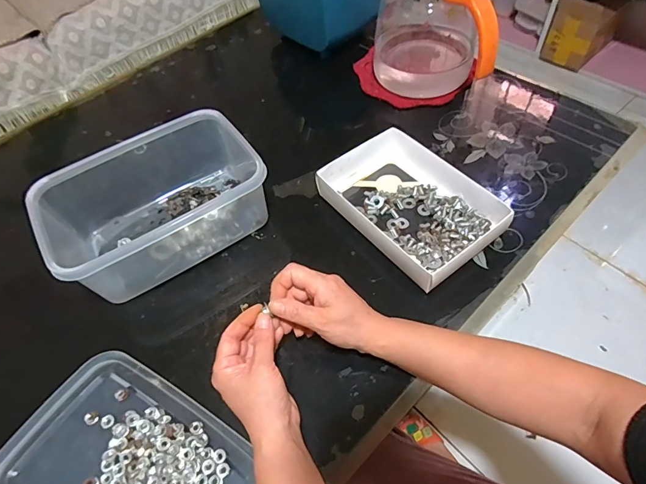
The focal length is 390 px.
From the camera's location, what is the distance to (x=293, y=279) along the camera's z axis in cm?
38.4

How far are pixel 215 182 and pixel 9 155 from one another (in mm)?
1733

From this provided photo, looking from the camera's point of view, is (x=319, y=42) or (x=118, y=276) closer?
(x=118, y=276)

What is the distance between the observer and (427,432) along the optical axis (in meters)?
0.695

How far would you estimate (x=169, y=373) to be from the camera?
16.19 inches

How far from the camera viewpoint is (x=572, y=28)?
1.315 m

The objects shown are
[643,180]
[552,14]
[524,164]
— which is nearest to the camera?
[524,164]

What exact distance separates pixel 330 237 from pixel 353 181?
0.310 ft

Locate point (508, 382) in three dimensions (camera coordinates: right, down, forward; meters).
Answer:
(0.162, 0.123, 0.329)

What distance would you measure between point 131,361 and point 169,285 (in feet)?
0.314

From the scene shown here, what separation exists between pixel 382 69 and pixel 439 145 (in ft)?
0.519

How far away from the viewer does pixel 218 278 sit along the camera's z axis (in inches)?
18.83

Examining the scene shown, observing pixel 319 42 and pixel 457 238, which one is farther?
pixel 319 42

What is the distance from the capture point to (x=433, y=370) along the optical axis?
0.354m

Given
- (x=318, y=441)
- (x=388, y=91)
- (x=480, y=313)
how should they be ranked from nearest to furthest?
(x=318, y=441) → (x=480, y=313) → (x=388, y=91)

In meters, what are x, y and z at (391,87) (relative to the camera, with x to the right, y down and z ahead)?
(0.111, -0.245, 0.647)

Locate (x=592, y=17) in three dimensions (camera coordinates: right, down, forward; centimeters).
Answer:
(84.9, -70.2, 125.9)

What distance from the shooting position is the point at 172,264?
0.485 meters

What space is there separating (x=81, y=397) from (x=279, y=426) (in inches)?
8.68

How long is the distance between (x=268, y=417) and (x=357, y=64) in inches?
23.41

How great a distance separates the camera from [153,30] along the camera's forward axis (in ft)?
3.743

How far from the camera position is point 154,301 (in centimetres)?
46.6

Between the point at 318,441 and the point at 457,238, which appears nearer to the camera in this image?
the point at 318,441
